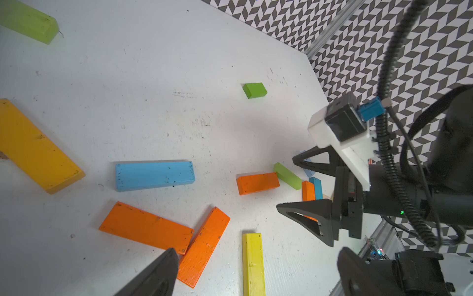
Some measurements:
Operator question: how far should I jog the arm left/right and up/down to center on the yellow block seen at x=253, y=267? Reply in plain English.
That's 4 millimetres to the right and 154 millimetres down.
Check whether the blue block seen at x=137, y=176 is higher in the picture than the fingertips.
Yes.
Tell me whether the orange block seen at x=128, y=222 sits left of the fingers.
yes
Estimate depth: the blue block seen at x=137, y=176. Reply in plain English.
Maybe 201 millimetres.
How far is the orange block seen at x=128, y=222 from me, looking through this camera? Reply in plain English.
I'd say 182 millimetres.
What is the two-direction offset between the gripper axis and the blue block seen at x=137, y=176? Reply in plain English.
Aligning the claw with the blue block seen at x=137, y=176 in gripper coordinates takes 138 millimetres to the left and 21 millimetres down.
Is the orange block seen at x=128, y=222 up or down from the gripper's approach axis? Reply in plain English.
In the gripper frame, pointing straight at the orange block seen at x=128, y=222 requires the gripper to move down.
